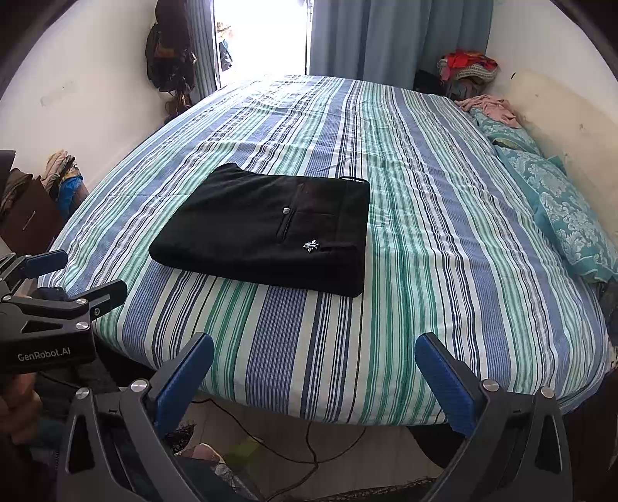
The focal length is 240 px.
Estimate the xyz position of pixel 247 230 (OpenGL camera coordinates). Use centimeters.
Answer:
(-8.9, 4.8, -31.4)

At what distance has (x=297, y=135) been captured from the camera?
2.023 ft

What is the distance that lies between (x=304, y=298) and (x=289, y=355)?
7.9cm

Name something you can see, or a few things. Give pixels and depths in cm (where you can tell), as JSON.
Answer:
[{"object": "small button", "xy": [286, 211], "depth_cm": 33.3}, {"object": "pale emblem", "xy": [311, 245], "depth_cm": 29.6}, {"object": "pink cloth", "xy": [491, 108]}]

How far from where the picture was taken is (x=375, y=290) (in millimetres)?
319

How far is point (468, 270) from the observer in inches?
13.73

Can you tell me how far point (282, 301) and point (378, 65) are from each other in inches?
91.96

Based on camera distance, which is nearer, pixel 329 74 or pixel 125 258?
pixel 125 258

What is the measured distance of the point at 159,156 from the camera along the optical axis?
0.57 m

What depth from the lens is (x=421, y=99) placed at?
1084 millimetres

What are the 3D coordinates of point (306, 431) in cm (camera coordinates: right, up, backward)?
(-1.6, -47.1, -55.7)

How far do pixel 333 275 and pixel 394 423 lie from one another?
20.9 cm

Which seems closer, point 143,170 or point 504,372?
point 504,372

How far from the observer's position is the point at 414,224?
0.42 metres

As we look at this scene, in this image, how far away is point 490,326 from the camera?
288 mm

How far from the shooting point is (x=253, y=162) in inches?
20.17

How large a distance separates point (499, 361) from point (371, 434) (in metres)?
0.47

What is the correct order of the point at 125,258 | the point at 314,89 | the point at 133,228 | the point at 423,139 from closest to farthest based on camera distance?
the point at 125,258, the point at 133,228, the point at 423,139, the point at 314,89
